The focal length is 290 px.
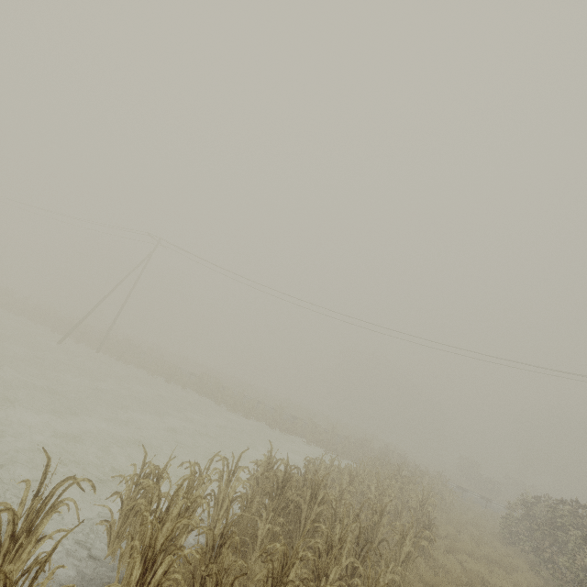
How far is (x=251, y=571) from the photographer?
526 centimetres

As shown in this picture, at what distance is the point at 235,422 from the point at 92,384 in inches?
431

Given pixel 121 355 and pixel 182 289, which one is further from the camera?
pixel 182 289

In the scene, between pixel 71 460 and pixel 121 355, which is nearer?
pixel 71 460

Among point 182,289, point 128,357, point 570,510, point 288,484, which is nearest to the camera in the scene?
point 288,484

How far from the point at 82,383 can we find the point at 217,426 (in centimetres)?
865

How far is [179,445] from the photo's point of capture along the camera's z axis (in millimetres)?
13539

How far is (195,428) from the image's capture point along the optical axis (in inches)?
686

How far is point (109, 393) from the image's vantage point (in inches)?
687

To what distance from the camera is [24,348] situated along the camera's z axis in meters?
19.5

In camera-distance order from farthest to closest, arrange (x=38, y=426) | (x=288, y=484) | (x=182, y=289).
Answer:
(x=182, y=289) > (x=38, y=426) > (x=288, y=484)

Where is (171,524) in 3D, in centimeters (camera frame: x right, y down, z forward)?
(-185, 352, 448)

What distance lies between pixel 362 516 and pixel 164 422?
40.8ft

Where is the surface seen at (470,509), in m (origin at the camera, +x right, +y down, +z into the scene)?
(12.85, 15.64, 21.25)

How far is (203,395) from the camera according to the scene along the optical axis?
1034 inches

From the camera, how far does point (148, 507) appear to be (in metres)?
4.16

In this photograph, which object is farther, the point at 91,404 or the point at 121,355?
the point at 121,355

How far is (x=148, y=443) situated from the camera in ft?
40.3
